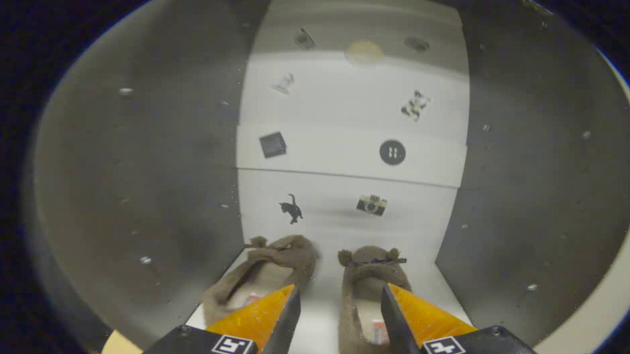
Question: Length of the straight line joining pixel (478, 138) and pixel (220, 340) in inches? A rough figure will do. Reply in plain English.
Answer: The actual distance between pixel (478, 138) and pixel (220, 340) is close to 14 inches.

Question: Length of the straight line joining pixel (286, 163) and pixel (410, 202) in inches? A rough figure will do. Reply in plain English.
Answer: The actual distance between pixel (286, 163) and pixel (410, 202) is close to 8 inches.

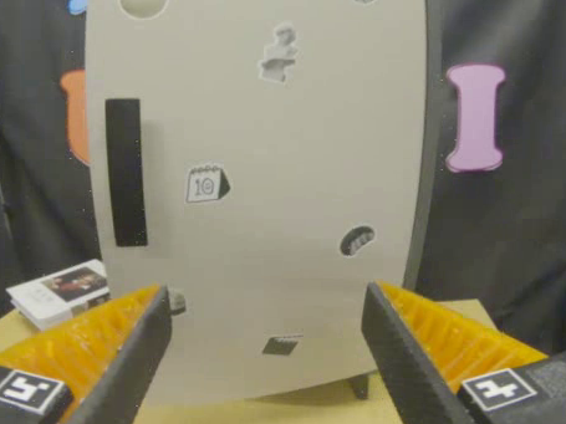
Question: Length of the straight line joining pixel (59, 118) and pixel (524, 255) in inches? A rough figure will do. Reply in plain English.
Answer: The actual distance between pixel (59, 118) and pixel (524, 255) is close to 55 inches.

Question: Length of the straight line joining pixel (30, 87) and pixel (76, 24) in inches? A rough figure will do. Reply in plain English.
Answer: The actual distance between pixel (30, 87) and pixel (76, 24) is close to 9 inches.

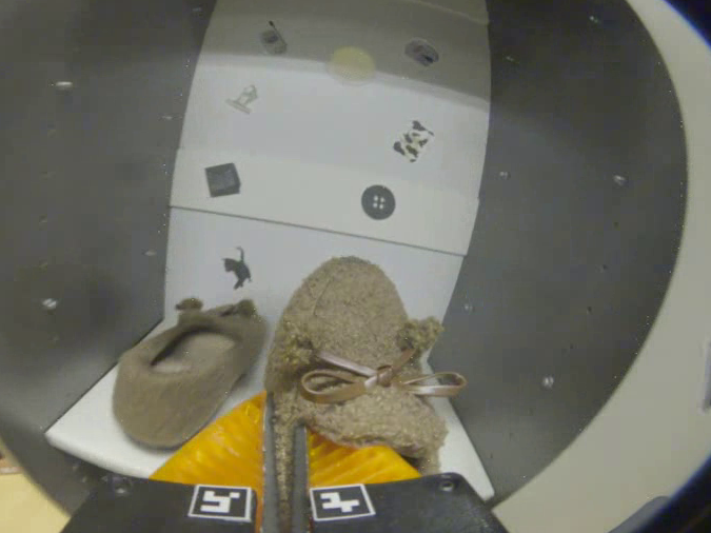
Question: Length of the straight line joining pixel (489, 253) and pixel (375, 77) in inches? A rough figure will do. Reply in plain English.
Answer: The actual distance between pixel (489, 253) and pixel (375, 77) is close to 10 inches.

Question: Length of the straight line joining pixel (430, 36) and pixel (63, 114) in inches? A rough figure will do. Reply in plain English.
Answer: The actual distance between pixel (430, 36) and pixel (63, 114) is close to 16 inches.

